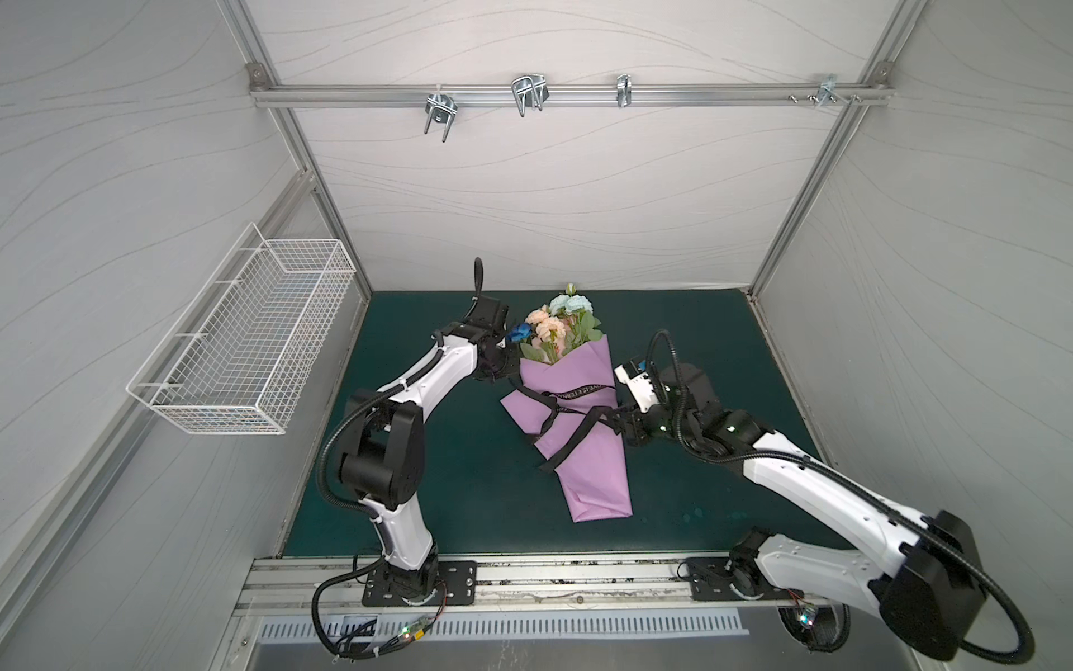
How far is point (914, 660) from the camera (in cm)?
69.1
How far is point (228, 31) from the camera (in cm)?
72.9
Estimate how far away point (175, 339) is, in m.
0.61
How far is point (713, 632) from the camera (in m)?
0.71
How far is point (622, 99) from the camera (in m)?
0.80
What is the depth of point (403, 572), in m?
0.63
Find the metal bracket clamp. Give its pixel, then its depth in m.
(624, 93), 0.801 m
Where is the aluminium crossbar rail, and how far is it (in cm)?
(265, 95), 78.9 cm
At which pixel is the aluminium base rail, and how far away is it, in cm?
(556, 581), 76.5 cm
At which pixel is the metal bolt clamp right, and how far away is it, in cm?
(826, 88), 78.3 cm
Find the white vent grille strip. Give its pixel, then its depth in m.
(442, 627), 0.712 m
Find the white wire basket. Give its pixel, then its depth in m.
(267, 331), 0.727 m
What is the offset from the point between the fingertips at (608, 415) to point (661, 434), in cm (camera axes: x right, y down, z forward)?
7.2, 0.8, -11.4
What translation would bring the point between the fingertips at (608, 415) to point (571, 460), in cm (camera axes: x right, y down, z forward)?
-6.7, 10.7, 6.0
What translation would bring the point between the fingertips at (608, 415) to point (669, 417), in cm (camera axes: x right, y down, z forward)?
8.0, -2.2, -12.8
